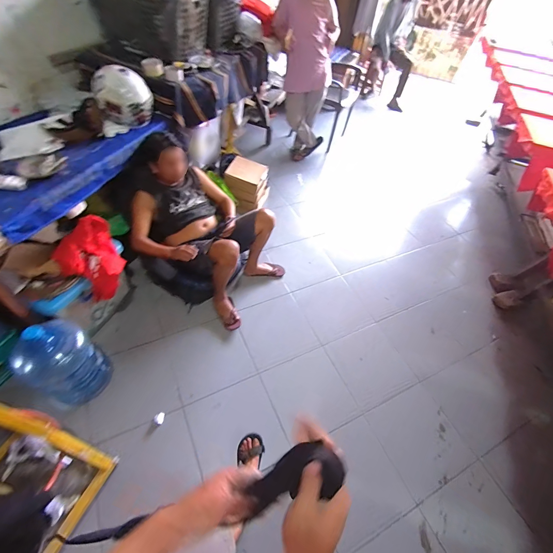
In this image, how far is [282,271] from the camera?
1996 mm

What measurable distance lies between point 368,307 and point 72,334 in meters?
1.546

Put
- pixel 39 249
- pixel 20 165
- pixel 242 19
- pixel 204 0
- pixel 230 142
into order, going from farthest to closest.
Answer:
1. pixel 230 142
2. pixel 242 19
3. pixel 204 0
4. pixel 39 249
5. pixel 20 165

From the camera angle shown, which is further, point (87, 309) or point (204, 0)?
point (204, 0)

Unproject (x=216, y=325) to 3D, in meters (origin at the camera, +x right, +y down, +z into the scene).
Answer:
(-0.347, 0.282, 1.677)

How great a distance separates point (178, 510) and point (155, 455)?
44.89 inches

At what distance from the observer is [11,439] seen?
115.2cm

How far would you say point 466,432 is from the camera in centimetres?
139.5

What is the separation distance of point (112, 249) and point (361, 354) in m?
1.399

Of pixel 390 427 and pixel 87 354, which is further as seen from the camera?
pixel 390 427

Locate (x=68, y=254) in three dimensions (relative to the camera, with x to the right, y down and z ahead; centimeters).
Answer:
(-92.2, -10.0, 129.1)

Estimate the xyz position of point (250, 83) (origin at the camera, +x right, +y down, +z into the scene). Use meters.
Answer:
(-0.183, -1.378, 2.075)

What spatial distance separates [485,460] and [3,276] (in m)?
2.354

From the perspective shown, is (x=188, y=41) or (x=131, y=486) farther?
(x=188, y=41)

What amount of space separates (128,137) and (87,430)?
1388 millimetres

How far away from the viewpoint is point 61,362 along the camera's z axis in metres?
1.135

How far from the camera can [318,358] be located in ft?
5.288

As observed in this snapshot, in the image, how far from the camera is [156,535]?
0.360 meters

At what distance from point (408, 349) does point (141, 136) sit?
1809 millimetres

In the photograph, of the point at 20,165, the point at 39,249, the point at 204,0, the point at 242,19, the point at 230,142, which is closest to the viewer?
the point at 20,165

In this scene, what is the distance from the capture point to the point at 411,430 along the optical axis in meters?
1.450

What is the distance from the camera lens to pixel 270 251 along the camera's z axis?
2154mm

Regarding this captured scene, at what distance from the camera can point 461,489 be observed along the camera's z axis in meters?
1.279
